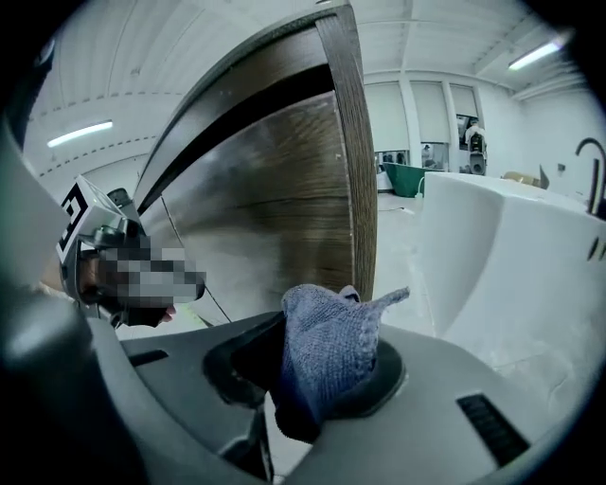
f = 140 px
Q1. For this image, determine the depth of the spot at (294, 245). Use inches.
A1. 5.9

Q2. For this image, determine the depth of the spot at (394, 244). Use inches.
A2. 44.7

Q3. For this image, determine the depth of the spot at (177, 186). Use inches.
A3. 7.4

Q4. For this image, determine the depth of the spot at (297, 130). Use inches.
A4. 3.7

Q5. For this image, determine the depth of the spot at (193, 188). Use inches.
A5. 6.8

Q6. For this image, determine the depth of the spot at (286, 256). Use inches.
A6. 6.4

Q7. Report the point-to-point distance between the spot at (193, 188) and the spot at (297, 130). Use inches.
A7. 6.8

